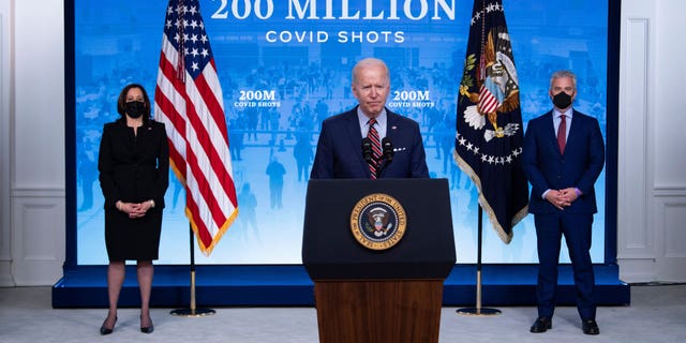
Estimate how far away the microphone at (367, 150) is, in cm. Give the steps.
Edges: (366, 137), (368, 162)
Physical size across the line of sight ≈ 8.0 cm
Size in pixels = sqrt((368 - 366)^2 + (162 - 137)^2) = 25 px
Focal length ≈ 910 px
Depth = focal length * physical size / size in pixels = 910 * 8.0 / 25 = 291.2 cm
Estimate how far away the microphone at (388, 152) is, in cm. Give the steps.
Edges: (387, 137), (388, 163)
Physical size across the line of sight ≈ 8.7 cm
Size in pixels = sqrt((388 - 387)^2 + (163 - 137)^2) = 26 px
Depth = focal length * physical size / size in pixels = 910 * 8.7 / 26 = 304.5 cm
